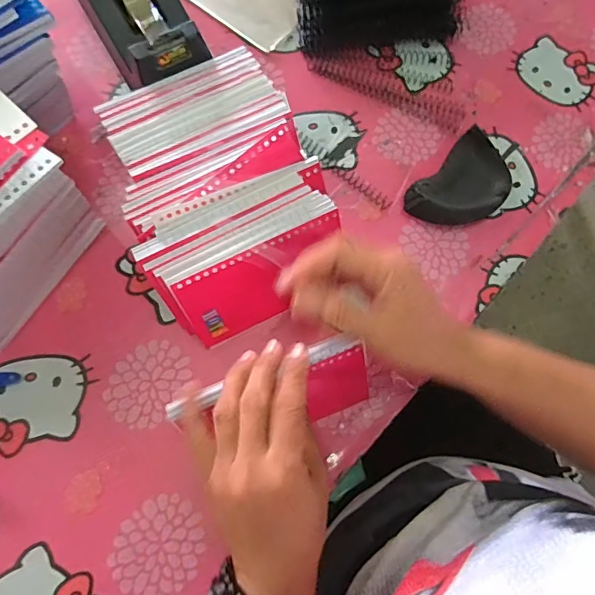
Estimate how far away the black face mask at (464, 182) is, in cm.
41.9
